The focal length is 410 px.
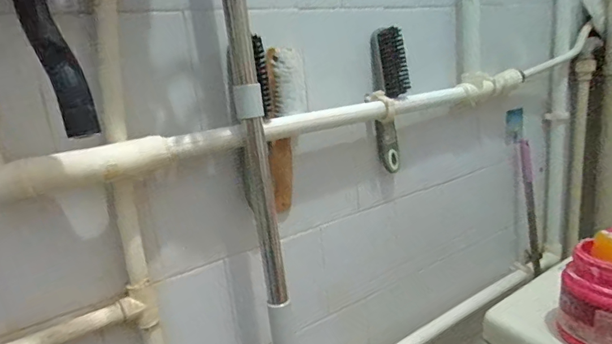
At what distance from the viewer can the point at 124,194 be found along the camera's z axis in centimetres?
42.8

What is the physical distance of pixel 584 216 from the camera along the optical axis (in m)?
1.05

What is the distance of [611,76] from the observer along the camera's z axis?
2.969ft

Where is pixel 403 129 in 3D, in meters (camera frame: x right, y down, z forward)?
(0.190, -0.082, 0.797)

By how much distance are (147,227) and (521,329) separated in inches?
18.59

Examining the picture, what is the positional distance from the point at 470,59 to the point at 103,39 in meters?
0.56

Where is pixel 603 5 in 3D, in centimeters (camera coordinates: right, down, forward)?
(62.8, -35.0, 86.0)

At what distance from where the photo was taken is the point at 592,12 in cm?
90.6

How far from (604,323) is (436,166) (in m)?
0.46

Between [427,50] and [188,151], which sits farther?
[427,50]

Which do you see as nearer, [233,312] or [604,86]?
[233,312]

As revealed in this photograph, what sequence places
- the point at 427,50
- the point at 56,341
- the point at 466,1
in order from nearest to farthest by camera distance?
1. the point at 56,341
2. the point at 466,1
3. the point at 427,50

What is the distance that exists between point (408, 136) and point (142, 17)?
21.79 inches

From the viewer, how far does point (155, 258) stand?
0.48m

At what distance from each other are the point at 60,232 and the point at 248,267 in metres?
0.23

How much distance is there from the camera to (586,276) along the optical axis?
44.1 cm

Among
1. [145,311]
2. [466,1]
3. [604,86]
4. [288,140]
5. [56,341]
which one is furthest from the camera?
[604,86]

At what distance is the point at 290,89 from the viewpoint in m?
0.51

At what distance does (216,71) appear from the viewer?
47.8 centimetres

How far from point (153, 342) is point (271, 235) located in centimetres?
18.2

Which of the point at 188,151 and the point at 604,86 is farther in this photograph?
the point at 604,86

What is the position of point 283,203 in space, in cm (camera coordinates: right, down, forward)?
(-3.0, 4.2, 54.8)

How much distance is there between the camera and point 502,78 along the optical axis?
755mm
